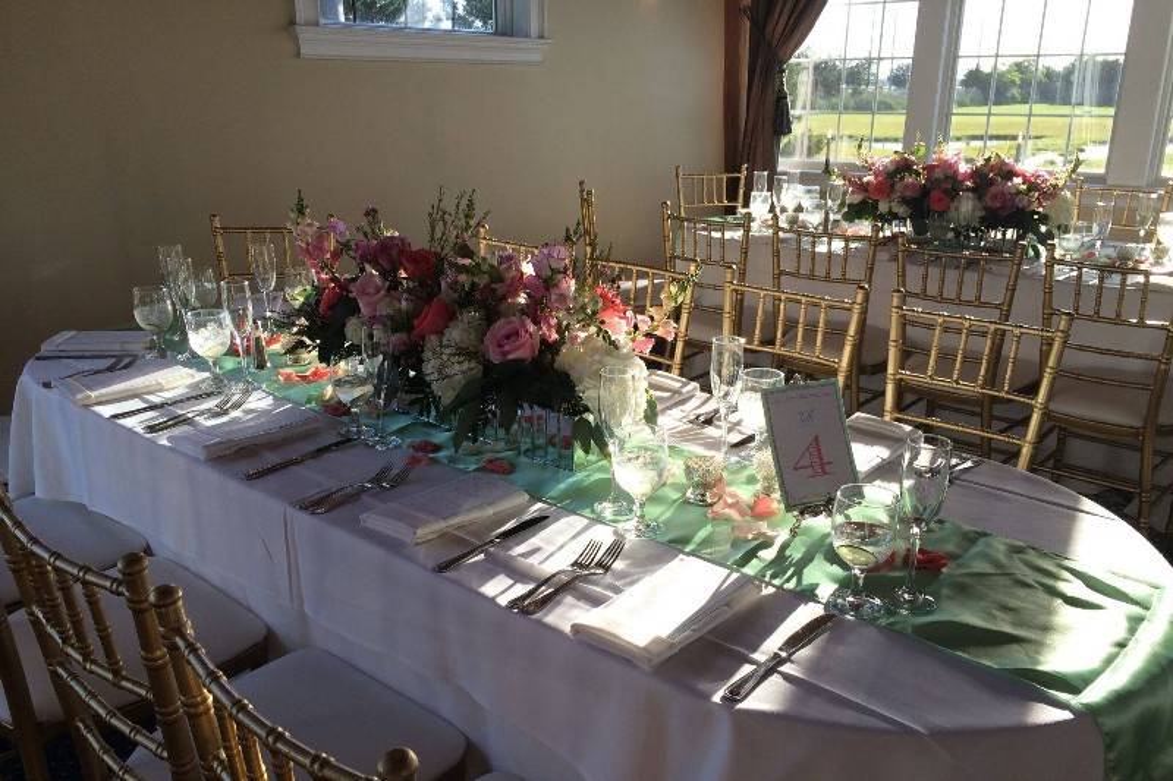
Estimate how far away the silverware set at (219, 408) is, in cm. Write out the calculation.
Edges: (147, 433), (254, 386)
Real size ≈ 24.4 cm
Size in the image = sqrt((254 - 147)^2 + (433 - 386)^2) = 117 px
Focal length ≈ 920 px
Distance from the camera = focal length * real size / size in the image = 920 * 24.4 / 117 = 191.9 cm
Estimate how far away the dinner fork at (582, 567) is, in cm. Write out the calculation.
Edges: (525, 615), (623, 537)
Real size ≈ 17.1 cm
Size in the image = sqrt((623 - 525)^2 + (615 - 537)^2) = 125 px
Distance from the camera = focal length * real size / size in the image = 920 * 17.1 / 125 = 125.9 cm
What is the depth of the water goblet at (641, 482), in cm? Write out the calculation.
Edges: (637, 422), (644, 536)
Real size ≈ 16.7 cm
Size in the image = sqrt((644 - 637)^2 + (536 - 422)^2) = 114 px
Distance from the camera = focal length * real size / size in the image = 920 * 16.7 / 114 = 134.8 cm
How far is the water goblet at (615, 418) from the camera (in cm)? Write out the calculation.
Edges: (623, 359), (616, 522)
Real size ≈ 26.7 cm
Size in the image = sqrt((623 - 616)^2 + (522 - 359)^2) = 163 px
Distance from the camera = focal length * real size / size in the image = 920 * 26.7 / 163 = 150.7 cm
